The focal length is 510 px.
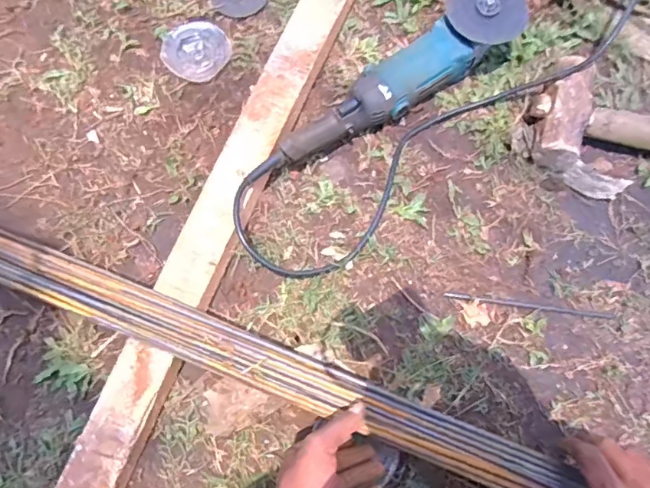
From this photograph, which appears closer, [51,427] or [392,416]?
[392,416]

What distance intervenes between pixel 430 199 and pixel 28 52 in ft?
1.86

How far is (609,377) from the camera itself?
21.70 inches

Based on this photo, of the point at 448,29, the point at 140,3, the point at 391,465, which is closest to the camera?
the point at 391,465

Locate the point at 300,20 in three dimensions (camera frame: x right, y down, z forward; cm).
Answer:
(-3.1, -28.4, 65.4)

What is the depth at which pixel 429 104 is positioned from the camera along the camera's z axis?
2.161 feet

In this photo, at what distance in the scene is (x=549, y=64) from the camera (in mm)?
654

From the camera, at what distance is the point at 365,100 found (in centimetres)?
60.2

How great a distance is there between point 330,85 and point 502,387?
42.6 cm

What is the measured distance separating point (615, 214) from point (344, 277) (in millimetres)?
334

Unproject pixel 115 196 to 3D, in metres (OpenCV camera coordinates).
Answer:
(-0.258, -0.058, 0.634)

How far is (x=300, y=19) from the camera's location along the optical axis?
2.142ft

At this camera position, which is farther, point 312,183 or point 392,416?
point 312,183

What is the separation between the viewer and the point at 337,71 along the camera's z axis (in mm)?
678

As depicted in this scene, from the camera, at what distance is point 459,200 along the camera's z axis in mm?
621

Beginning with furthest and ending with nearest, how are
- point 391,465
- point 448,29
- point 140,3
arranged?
point 140,3 > point 448,29 > point 391,465

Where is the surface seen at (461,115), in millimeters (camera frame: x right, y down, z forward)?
(174, -164, 654)

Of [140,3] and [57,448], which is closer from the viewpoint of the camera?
[57,448]

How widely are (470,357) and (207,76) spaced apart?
18.93 inches

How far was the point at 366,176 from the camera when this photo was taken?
632 millimetres

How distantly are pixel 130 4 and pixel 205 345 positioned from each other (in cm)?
49.2

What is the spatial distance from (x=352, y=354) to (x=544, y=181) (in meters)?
0.31

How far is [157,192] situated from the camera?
0.63 metres
